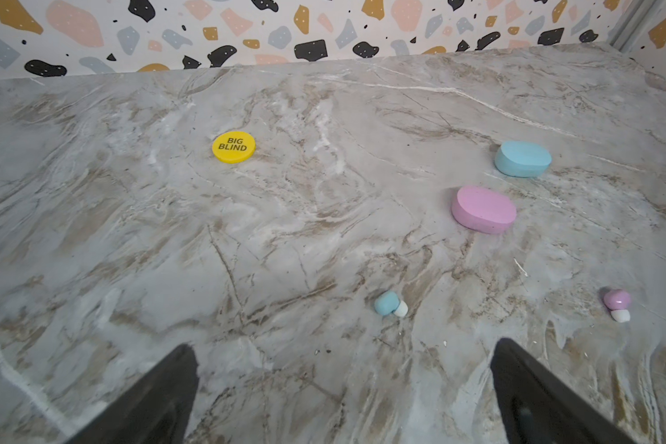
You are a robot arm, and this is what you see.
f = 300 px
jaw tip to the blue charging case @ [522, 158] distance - 0.35 m
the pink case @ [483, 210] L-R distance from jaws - 0.14 m right
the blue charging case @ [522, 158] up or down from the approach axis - down
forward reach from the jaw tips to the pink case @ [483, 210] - 0.20 m
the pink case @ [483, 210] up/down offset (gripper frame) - 0.06 m down
